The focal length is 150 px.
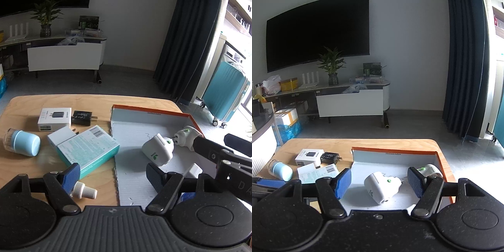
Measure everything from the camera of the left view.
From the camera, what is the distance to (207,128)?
44.60 inches

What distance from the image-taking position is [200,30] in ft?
2.85

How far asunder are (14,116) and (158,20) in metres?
1.53

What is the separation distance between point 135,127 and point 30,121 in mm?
252

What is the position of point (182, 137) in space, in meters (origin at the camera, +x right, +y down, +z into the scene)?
(0.128, 0.025, 0.307)

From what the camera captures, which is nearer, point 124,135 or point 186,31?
point 124,135

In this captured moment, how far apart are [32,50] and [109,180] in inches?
41.58

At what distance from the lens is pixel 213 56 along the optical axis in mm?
1206

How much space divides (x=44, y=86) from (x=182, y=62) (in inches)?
48.11

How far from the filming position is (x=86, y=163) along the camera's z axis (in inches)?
8.34

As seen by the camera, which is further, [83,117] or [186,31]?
[186,31]

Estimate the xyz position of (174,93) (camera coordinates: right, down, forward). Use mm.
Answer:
(450, -306, 1263)

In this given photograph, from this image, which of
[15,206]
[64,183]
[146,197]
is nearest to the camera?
[15,206]

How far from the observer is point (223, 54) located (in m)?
1.14

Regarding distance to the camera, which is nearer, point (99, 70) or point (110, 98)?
point (110, 98)

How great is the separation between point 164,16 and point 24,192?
5.475 ft

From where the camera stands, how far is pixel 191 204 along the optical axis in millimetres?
59

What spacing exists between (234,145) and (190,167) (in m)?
0.11

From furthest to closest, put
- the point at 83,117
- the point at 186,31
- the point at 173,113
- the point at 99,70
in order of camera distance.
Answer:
the point at 99,70 → the point at 186,31 → the point at 173,113 → the point at 83,117

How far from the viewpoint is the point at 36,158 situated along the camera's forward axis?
0.22 metres

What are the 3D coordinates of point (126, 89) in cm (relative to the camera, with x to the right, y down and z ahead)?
(0.7, -32.9, 127.4)

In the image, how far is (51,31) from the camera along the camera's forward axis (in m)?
1.01

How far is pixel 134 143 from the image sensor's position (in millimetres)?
304
